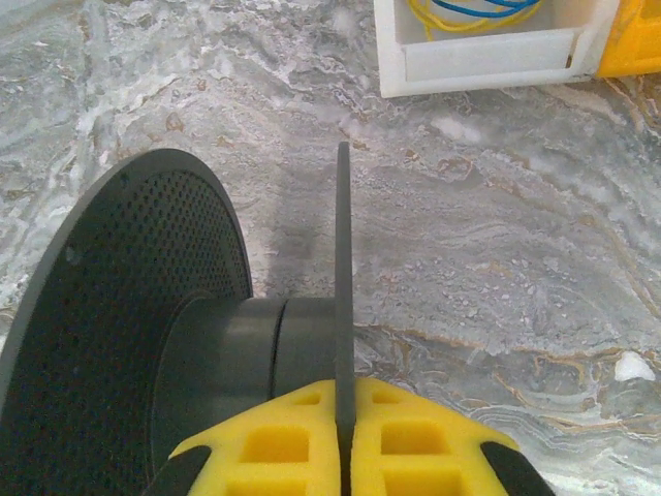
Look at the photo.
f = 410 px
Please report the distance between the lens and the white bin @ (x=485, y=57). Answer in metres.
0.226 m

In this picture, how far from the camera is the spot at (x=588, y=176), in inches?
9.9 in

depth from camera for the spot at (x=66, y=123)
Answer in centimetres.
31.1 cm

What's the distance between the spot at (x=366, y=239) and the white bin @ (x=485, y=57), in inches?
5.0 in

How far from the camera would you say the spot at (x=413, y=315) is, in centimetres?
26.0 cm

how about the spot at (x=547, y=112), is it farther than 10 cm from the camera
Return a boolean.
true

